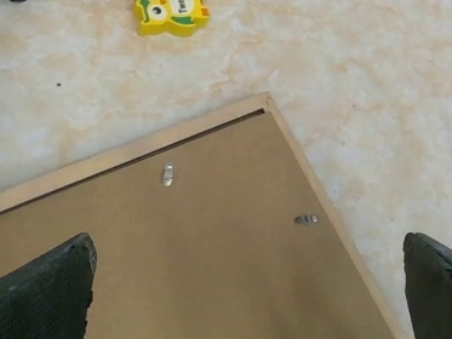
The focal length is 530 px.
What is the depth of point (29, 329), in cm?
10.3
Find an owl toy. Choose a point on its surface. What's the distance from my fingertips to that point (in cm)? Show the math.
Where the fingertips would meet: pixel (249, 247), depth ≈ 14.9 cm
Owl toy: pixel (171, 10), depth ≈ 50.0 cm
Forward = object depth − fingertip depth = 50.0 − 14.9 = 35.1 cm
Right of the fingertips ≈ -7.5 cm
Down from the fingertips ≈ -18.1 cm
Distance = √(forward² + right² + down²) = √(35.1² + (-7.5)² + (-18.1)²) = 40.2 cm
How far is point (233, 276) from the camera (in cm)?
44.3
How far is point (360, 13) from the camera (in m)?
0.603
